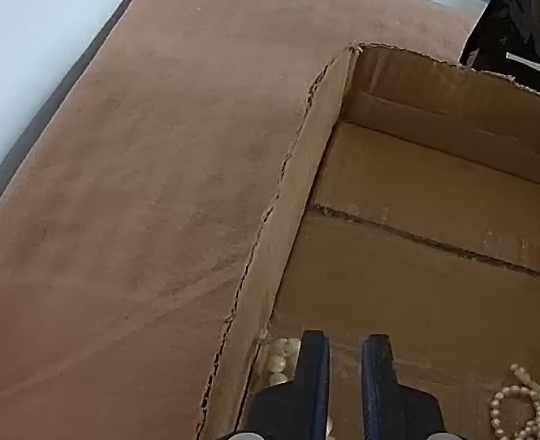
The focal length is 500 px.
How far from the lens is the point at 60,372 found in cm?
21.1

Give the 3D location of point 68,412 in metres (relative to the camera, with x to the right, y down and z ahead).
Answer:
(-0.093, 0.085, 0.201)

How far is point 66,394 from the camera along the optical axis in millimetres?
205

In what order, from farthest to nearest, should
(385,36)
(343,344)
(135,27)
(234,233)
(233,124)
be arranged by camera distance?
(385,36)
(135,27)
(233,124)
(234,233)
(343,344)

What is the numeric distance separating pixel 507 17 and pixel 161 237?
0.268 m

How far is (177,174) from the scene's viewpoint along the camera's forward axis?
0.948 ft

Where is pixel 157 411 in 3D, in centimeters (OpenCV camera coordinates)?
(-5.1, 8.3, 20.6)

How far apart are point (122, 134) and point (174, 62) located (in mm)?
81

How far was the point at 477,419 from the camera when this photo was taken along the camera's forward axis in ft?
0.667

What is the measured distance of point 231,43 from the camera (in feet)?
1.219

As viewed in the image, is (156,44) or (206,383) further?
(156,44)

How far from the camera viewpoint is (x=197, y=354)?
225mm

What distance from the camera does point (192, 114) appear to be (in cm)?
32.0

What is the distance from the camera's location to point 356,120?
0.318 meters

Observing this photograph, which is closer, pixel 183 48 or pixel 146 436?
pixel 146 436

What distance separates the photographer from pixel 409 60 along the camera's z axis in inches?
11.16

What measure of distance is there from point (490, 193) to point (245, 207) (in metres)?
0.152

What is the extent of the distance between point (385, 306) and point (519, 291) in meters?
0.081

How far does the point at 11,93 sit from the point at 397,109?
25.0 cm

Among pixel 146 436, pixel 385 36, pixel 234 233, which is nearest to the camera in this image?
pixel 146 436

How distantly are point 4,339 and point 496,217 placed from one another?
282 mm

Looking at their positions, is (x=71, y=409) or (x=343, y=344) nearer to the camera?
(x=71, y=409)

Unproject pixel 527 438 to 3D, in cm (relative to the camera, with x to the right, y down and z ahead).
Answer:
(11.5, 10.2, 19.3)
